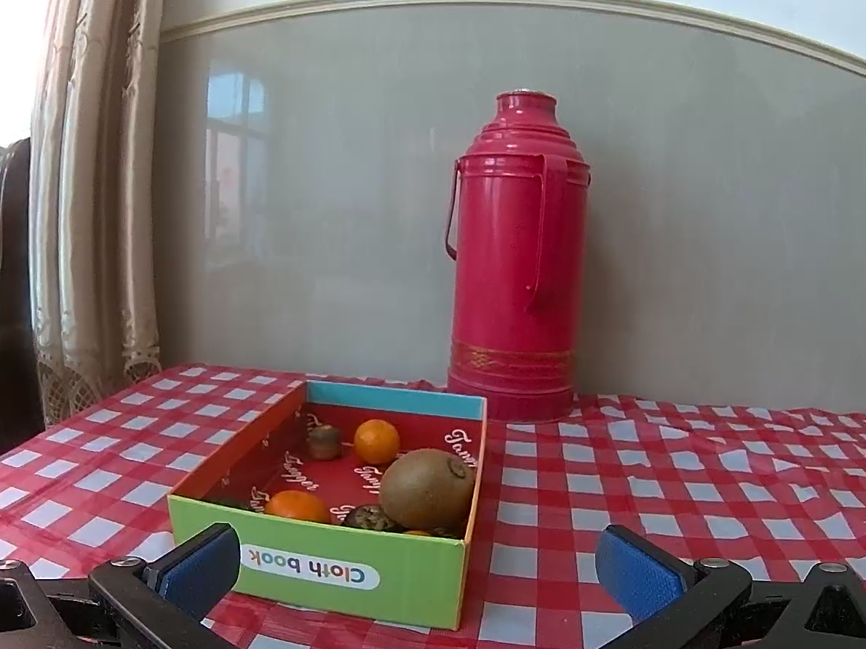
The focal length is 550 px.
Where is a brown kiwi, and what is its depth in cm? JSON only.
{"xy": [426, 491], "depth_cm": 29.5}
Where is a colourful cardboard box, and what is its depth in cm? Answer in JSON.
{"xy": [389, 576], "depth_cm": 25.6}
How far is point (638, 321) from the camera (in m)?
0.67
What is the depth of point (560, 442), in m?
0.52
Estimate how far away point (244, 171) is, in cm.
69.9
